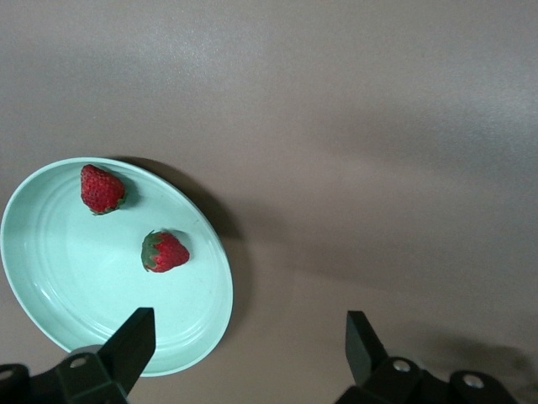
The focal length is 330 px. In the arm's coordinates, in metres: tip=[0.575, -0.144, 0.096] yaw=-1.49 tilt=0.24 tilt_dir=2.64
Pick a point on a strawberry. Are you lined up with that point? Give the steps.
Strawberry: at (163, 252)
Going straight down, the gripper lands at: (275, 247)
Gap right in the picture ≈ -0.082 m
Gap up in the picture ≈ 0.004 m
Picture right, in the arm's axes = (cos(yaw), sin(yaw)) = (cos(-1.49), sin(-1.49)) = (0.081, -0.997)
Picture up, in the arm's axes = (-sin(yaw), cos(yaw)) = (0.997, 0.081)
Move = gap right × picture right + gap up × picture up = -0.082 × (0.081, -0.997) + 0.004 × (0.997, 0.081) = (-0.003, 0.082) m
Target = tip + move = (0.575, -0.144) + (-0.003, 0.082) = (0.572, -0.062) m
Length of the move = √((-0.003)² + 0.082²) = 0.082 m
Lined up (within 0.02 m)? 0.082 ≥ 0.02, so no
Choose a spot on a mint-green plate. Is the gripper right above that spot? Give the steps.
Mint-green plate: at (79, 279)
Going straight down, the gripper lands at: (275, 247)
Gap right in the picture ≈ -0.182 m
Gap up in the picture ≈ -0.039 m
Picture right, in the arm's axes = (cos(yaw), sin(yaw)) = (cos(-1.49), sin(-1.49)) = (0.081, -0.997)
Picture up, in the arm's axes = (-sin(yaw), cos(yaw)) = (0.997, 0.081)
Move = gap right × picture right + gap up × picture up = -0.182 × (0.081, -0.997) + (-0.039) × (0.997, 0.081) = (-0.054, 0.178) m
Target = tip + move = (0.575, -0.144) + (-0.054, 0.178) = (0.521, 0.034) m
Length of the move = √((-0.054)² + 0.178²) = 0.186 m
Lined up (within 0.02 m)? 0.186 ≥ 0.02, so no
